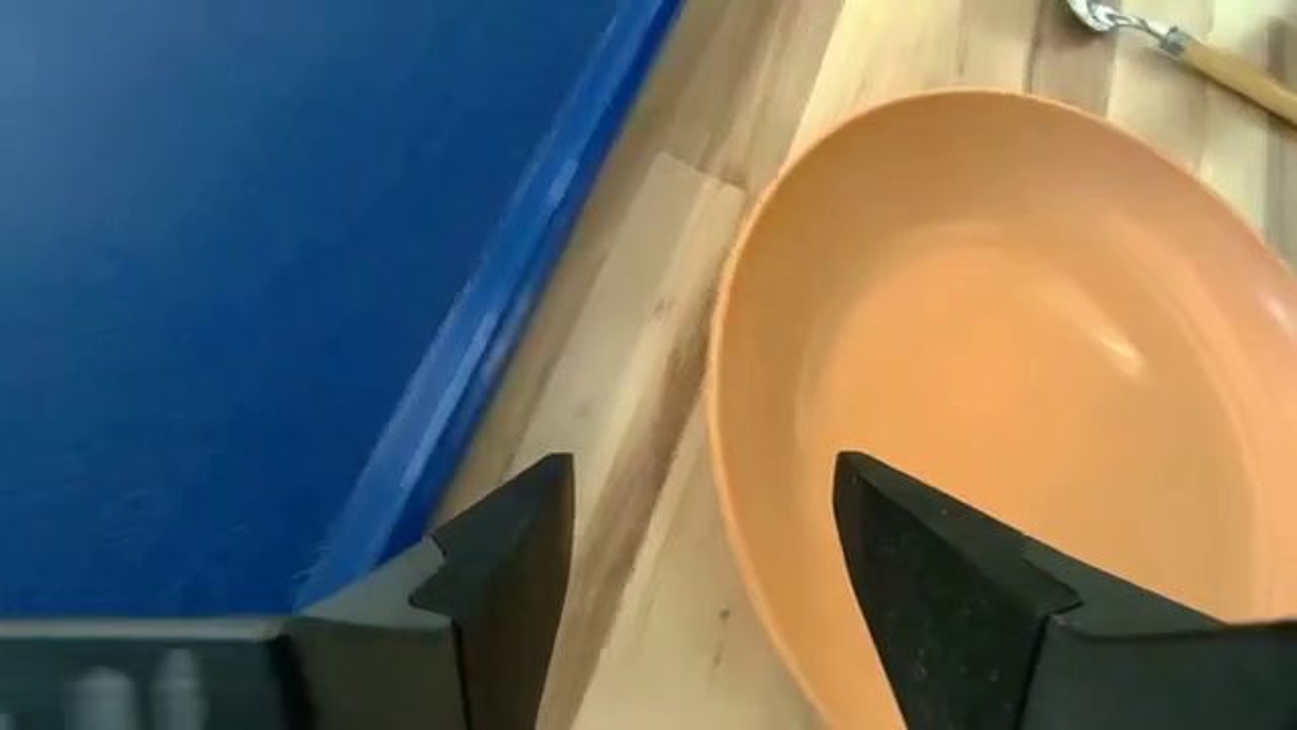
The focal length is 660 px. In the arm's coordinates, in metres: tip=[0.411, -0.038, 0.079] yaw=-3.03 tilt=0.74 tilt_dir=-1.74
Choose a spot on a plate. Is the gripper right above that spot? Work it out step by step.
Plate: at (1006, 305)
Going straight down, the gripper lands at: (613, 544)
Error right in the picture: about 0.153 m
Error up in the picture: about 0.094 m
Picture right, in the arm's axes = (cos(yaw), sin(yaw)) = (cos(-3.03), sin(-3.03)) = (-0.994, -0.111)
Picture up, in the arm's axes = (-sin(yaw), cos(yaw)) = (0.111, -0.994)
Move = error right * picture right + error up * picture up = 0.153 * (-0.994, -0.111) + 0.094 * (0.111, -0.994) = (-0.142, -0.110) m
New position = tip + move = (0.411, -0.038) + (-0.142, -0.110) = (0.269, -0.148) m
Distance to move = sqrt((-0.142)^2 + (-0.110)^2) = 0.180 m
Lined up (within 0.02 m)? 0.180 >= 0.02, so no
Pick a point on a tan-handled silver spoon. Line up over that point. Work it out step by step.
Tan-handled silver spoon: at (1218, 63)
Going straight down, the gripper lands at: (613, 544)
Error right in the picture: about 0.302 m
Error up in the picture: about 0.240 m
Picture right, in the arm's axes = (cos(yaw), sin(yaw)) = (cos(-3.03), sin(-3.03)) = (-0.994, -0.111)
Picture up, in the arm's axes = (-sin(yaw), cos(yaw)) = (0.111, -0.994)
Move = error right * picture right + error up * picture up = 0.302 * (-0.994, -0.111) + 0.240 * (0.111, -0.994) = (-0.274, -0.272) m
New position = tip + move = (0.411, -0.038) + (-0.274, -0.272) = (0.137, -0.310) m
Distance to move = sqrt((-0.274)^2 + (-0.272)^2) = 0.386 m
Lined up before the move (within 0.02 m)? 0.386 >= 0.02, so no
